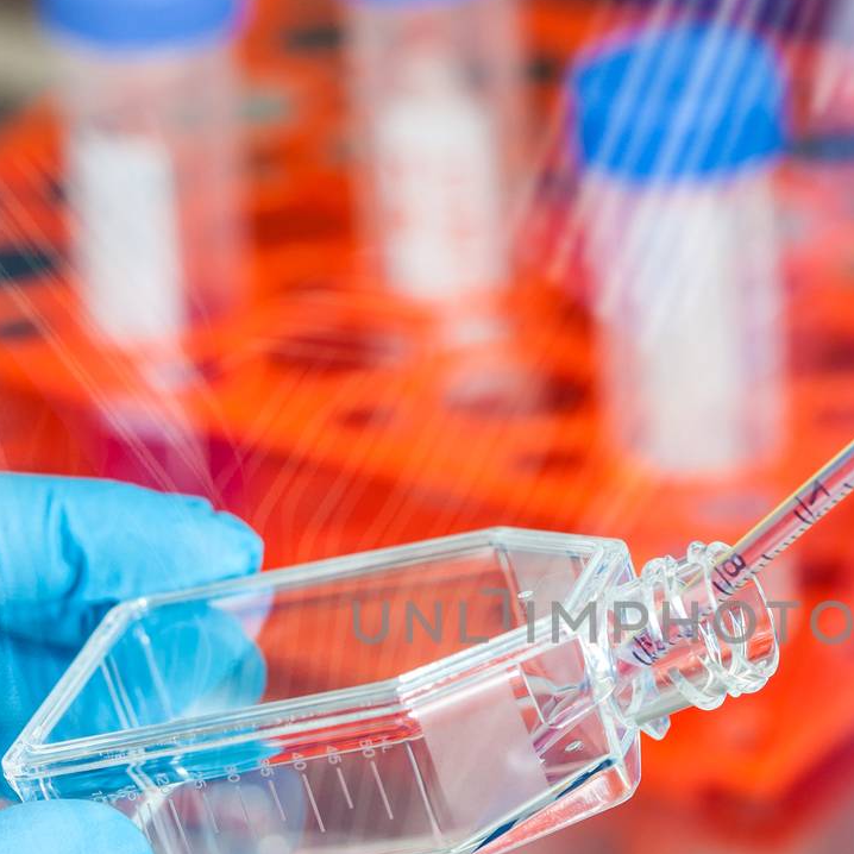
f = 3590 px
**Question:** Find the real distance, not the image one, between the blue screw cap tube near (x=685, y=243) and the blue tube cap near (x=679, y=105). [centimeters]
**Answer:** 2.6 centimeters

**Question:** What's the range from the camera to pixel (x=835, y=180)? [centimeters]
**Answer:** 62.4 centimeters

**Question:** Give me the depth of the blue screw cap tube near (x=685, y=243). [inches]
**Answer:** 22.5 inches

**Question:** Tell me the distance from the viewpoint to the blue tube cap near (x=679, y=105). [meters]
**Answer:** 0.555 meters

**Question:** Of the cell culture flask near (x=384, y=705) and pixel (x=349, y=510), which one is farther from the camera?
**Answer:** Pixel (x=349, y=510)

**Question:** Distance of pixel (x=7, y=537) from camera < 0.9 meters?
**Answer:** Yes

